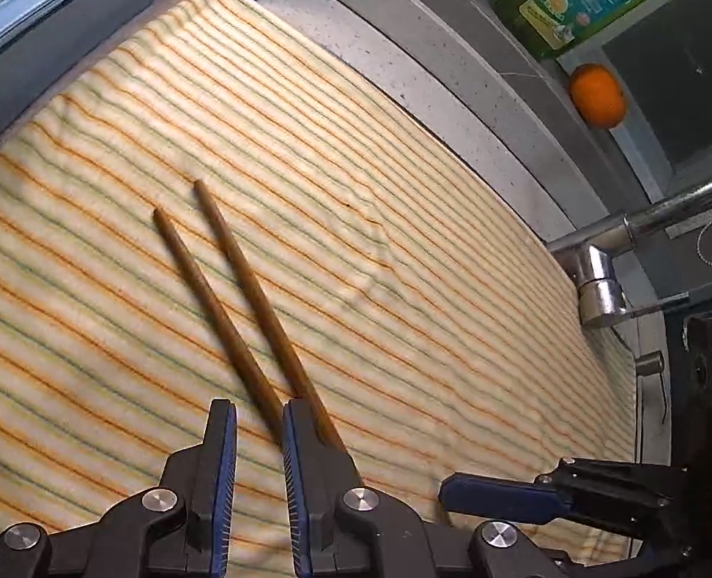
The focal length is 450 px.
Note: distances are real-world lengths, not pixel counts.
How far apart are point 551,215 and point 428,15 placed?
0.835ft

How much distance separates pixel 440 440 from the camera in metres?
0.202

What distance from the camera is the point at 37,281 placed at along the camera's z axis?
4.37 inches

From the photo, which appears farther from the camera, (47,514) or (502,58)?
(502,58)

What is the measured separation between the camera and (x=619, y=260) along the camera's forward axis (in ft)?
1.808

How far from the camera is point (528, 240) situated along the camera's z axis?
0.320 m

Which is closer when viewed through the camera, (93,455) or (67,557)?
(67,557)

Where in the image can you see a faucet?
(707, 198)

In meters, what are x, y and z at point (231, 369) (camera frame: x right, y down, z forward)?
(-0.042, 0.027, 0.147)

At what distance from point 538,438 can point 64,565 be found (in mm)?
262

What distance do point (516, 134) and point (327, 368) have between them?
37.9 cm

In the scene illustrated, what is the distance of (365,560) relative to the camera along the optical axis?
7.0cm

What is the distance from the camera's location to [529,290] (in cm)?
29.8

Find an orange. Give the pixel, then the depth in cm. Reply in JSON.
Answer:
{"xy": [595, 96], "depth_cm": 40.2}

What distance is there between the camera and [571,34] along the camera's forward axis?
0.354 m

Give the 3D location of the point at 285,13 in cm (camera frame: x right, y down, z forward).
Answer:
(-4.4, -21.2, 29.7)

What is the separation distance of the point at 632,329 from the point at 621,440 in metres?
0.287

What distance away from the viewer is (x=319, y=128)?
0.213m

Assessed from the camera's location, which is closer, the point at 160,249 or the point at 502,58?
the point at 160,249
